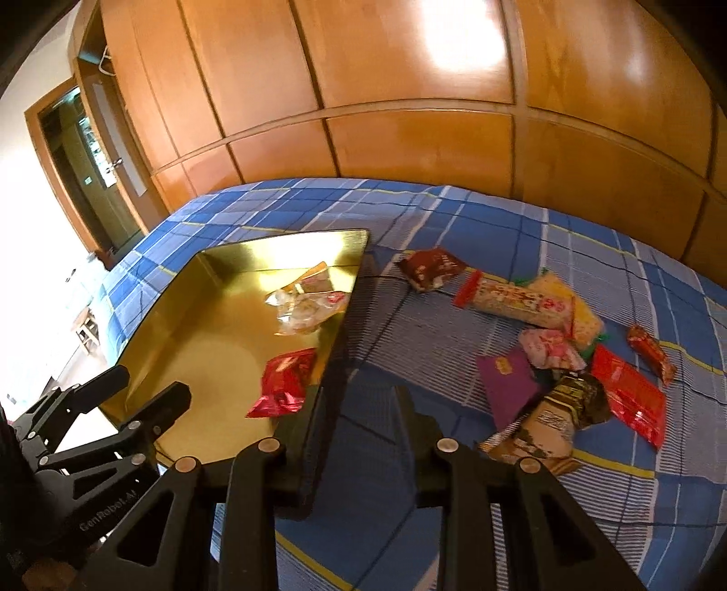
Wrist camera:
which one is more distant the pink packet seen at [550, 348] or the blue plaid bedspread seen at [454, 213]
The blue plaid bedspread

checking depth order, the dark red packet seen at [429, 268] or the long cracker pack seen at [518, 300] nearer the camera?
The long cracker pack

For the surface at [184, 419] and the surface at [198, 298], which is farther from the camera?
The surface at [198, 298]

What's farther from the viewpoint: the surface at [368, 190] or the surface at [169, 224]?
The surface at [169, 224]

How much distance lies between the surface at [184, 419] and the dark red packet seen at [429, 268], point to point? No need to be exact.
0.29 m

